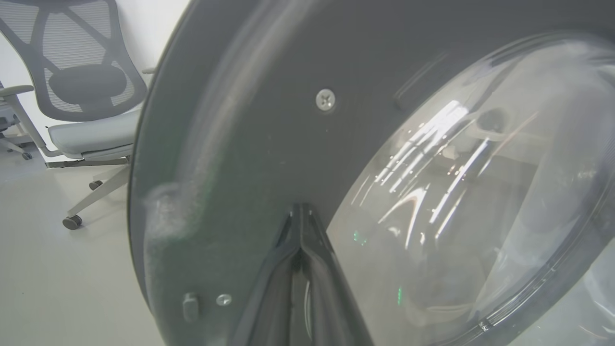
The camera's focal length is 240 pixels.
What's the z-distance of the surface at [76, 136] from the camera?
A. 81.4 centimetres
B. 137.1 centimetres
A.
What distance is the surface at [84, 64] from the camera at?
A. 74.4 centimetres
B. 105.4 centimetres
B.
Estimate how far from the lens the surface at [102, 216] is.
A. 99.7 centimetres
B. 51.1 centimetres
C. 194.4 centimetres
A.
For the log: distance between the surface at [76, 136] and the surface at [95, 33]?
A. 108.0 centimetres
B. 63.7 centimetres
B.
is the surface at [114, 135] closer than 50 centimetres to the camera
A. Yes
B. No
B.
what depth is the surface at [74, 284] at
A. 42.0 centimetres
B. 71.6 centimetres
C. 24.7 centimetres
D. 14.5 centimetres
B.
